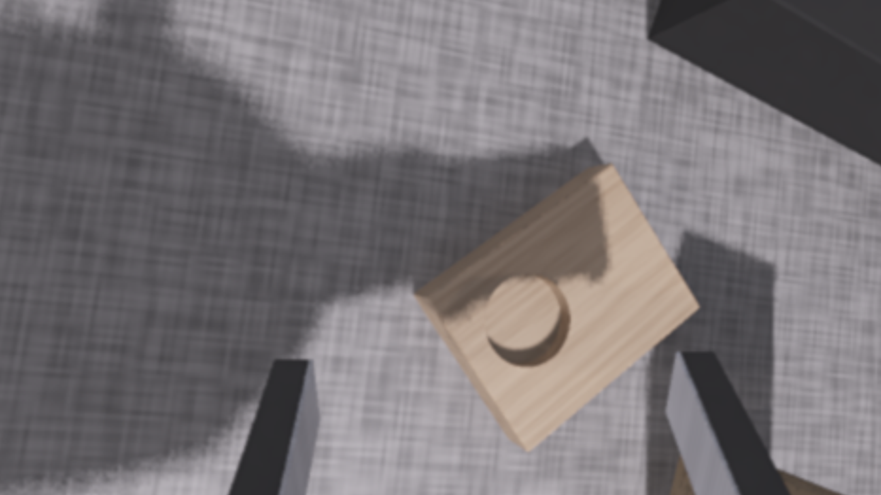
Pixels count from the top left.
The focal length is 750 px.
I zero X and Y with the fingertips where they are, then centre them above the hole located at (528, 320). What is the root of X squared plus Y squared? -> Around 0.9 inches
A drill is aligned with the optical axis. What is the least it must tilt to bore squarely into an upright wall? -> Around 74 deg
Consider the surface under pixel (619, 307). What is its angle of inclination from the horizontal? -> Around 0 deg
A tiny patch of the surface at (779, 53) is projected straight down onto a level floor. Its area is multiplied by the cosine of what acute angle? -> Around 90 deg
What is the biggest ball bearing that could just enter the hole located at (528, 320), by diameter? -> Around 0.9 inches
